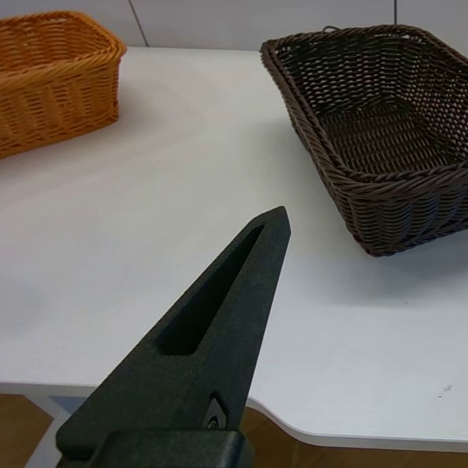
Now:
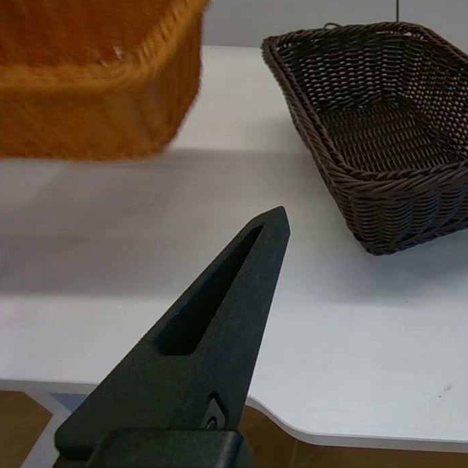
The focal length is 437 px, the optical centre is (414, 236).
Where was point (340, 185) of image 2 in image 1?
[340, 187]
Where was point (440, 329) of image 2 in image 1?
[440, 330]
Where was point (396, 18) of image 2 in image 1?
[394, 21]
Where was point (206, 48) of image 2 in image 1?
[203, 52]
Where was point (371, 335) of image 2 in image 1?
[371, 337]
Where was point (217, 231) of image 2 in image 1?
[216, 233]
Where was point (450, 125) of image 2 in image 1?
[448, 127]
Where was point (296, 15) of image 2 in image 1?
[295, 18]
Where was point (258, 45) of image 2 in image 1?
[257, 49]
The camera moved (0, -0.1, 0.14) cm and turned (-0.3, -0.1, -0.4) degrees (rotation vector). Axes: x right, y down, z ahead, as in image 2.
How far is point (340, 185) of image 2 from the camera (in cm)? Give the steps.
Match in image 1: (340, 187)
Lens distortion: small
Without the rotation = (340, 187) rotated by (0.3, 0.1, 0.4) degrees = (341, 184)
Disparity in x = 341 - 340 = 1 px, too small to triangulate
Depth ≈ 31.4 cm
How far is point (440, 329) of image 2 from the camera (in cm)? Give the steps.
Match in image 1: (440, 330)
Lens distortion: small
Without the rotation = (440, 330) rotated by (0.3, 0.1, 0.4) degrees = (440, 328)
Disparity in y = 328 - 329 = -1 px, too small to triangulate
Depth ≈ 33.6 cm
